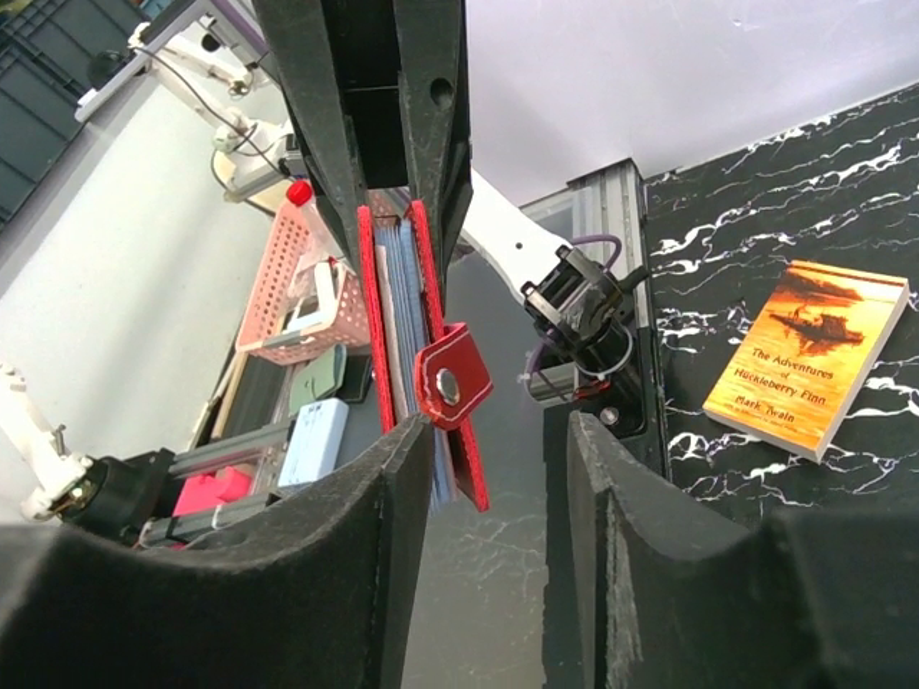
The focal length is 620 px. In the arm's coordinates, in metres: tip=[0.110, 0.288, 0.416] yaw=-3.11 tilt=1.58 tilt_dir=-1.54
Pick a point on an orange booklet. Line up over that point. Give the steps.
Orange booklet: at (794, 376)
Where the gripper would land: below the picture
Gap right in the picture: about 0.069 m
Gap up in the picture: about 0.243 m
Picture right, in the arm's axes = (cos(yaw), sin(yaw)) = (cos(-3.11), sin(-3.11)) = (-1.000, -0.032)
Picture up, in the arm's axes = (-sin(yaw), cos(yaw)) = (0.032, -1.000)
Move = gap right * picture right + gap up * picture up = 0.069 * (-1.000, -0.032) + 0.243 * (0.032, -1.000) = (-0.061, -0.245) m
Target = tip + move = (0.110, 0.288) + (-0.061, -0.245) = (0.049, 0.043) m
Length of the move = sqrt((-0.061)^2 + (-0.245)^2) = 0.252 m
Lined up already (within 0.02 m)? 0.252 >= 0.02, so no
